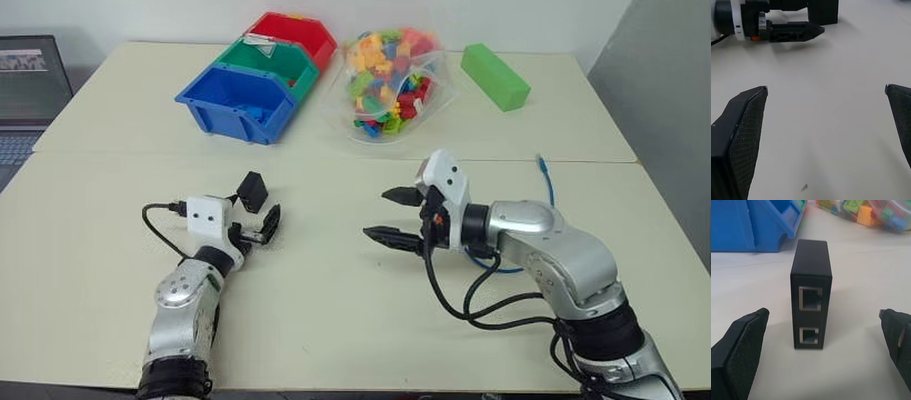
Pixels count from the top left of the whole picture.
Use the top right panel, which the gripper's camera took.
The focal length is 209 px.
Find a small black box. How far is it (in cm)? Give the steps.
Pixel: (822, 4)
Edge pixels: (807, 6), (838, 4)
Span in the image = sqrt((838 - 807)**2 + (6 - 4)**2) = 31 px
Physical span ~ 4.6 cm
Depth = focal length * physical span / span in the image = 209 * 4.6 / 31 = 31.0 cm
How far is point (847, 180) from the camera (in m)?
0.163
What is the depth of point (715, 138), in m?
0.061
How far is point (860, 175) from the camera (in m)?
0.165
